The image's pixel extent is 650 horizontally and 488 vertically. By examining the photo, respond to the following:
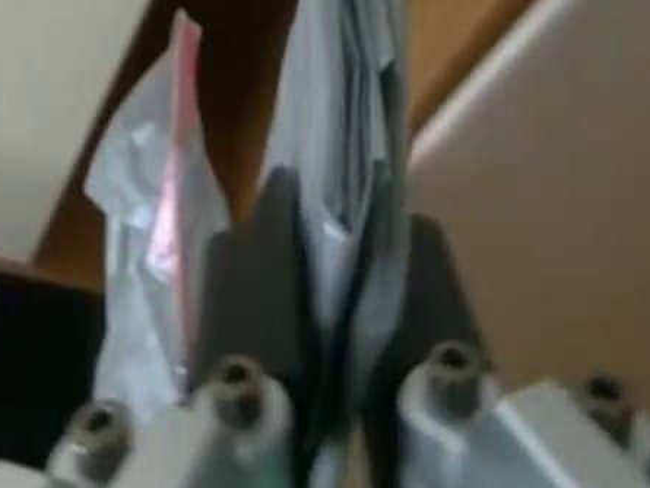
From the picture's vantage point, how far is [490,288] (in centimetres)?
26.0

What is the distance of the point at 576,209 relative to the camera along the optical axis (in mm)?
232

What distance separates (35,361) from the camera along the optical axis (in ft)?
2.011

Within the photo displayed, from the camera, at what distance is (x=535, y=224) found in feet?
0.772

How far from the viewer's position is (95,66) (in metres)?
0.430

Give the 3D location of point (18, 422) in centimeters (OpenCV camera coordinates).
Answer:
(-25.7, 11.2, 58.4)

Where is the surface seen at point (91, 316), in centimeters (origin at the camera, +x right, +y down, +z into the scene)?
(-22.4, 5.1, 66.9)

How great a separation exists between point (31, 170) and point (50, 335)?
0.186 m

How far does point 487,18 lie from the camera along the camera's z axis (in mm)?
486

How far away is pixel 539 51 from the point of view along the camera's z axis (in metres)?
0.180

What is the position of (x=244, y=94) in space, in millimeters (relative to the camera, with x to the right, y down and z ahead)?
(-83, -116, 714)

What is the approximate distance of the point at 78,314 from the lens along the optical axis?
655 mm

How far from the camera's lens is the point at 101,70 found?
433 mm
